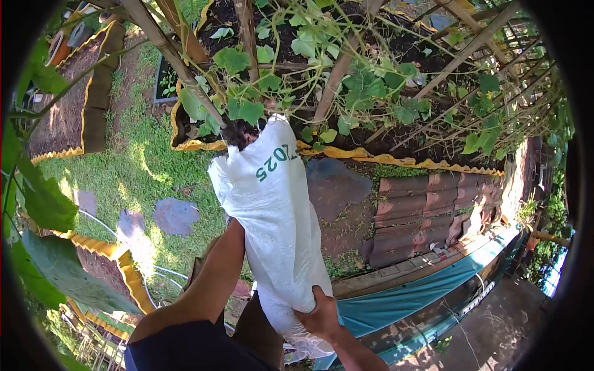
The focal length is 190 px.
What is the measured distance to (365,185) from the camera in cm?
105.8

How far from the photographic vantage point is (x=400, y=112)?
0.421 meters

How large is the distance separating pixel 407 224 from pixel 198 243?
4.621ft

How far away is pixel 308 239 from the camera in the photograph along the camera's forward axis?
42.6 cm

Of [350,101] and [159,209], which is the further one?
[159,209]

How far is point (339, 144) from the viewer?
820mm

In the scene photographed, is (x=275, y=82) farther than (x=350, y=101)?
No

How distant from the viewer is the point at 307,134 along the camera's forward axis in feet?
2.461

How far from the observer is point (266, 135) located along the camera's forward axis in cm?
60.5

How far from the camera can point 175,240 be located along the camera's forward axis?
1.032 meters

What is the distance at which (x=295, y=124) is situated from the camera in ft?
2.490

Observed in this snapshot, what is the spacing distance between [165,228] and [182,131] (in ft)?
2.141

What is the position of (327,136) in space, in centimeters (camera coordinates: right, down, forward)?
(14.5, -17.7, 71.3)

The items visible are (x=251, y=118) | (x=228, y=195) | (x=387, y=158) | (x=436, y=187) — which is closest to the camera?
(x=251, y=118)

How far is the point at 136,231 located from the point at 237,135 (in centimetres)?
110.6

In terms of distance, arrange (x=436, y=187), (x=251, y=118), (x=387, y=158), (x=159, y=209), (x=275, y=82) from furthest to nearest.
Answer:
1. (x=436, y=187)
2. (x=159, y=209)
3. (x=387, y=158)
4. (x=251, y=118)
5. (x=275, y=82)

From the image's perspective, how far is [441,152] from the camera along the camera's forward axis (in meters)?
0.917

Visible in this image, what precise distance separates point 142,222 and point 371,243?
5.126ft

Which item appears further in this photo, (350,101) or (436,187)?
(436,187)

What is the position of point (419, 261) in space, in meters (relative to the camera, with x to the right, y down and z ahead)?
(0.976, 0.599, 1.095)

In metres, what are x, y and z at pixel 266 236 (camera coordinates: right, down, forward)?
(-0.051, 0.118, 0.397)

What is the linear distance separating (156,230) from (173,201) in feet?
0.957

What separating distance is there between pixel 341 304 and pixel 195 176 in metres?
1.091
